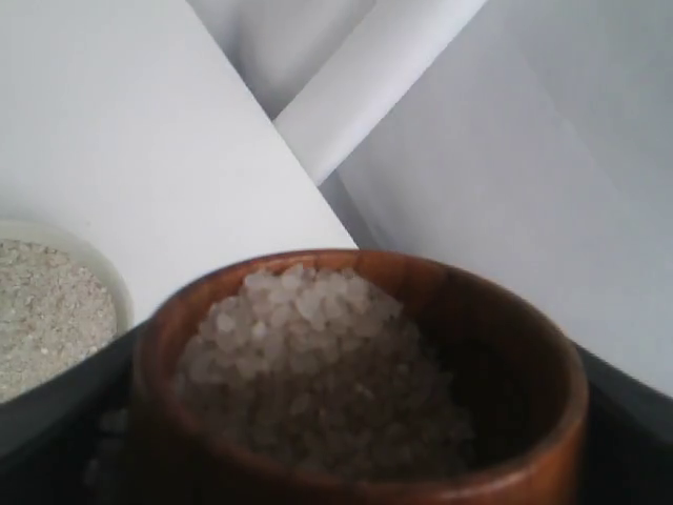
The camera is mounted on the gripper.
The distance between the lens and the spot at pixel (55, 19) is 45.1 cm.
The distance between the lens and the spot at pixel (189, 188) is 43.4 cm.
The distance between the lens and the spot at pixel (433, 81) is 46.0 cm.
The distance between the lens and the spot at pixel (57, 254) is 30.2 cm.
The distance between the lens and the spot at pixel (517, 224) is 44.8 cm.
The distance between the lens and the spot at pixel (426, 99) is 47.2 cm.
